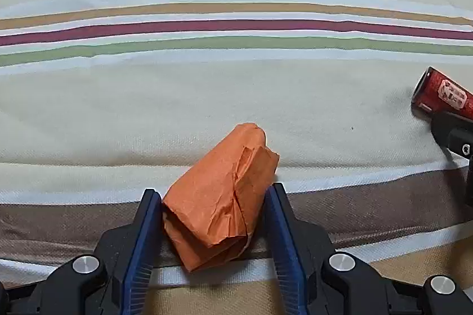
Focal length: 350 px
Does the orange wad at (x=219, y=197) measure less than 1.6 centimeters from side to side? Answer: No.
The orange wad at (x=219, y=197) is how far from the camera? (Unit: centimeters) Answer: Approx. 11.2 centimeters.
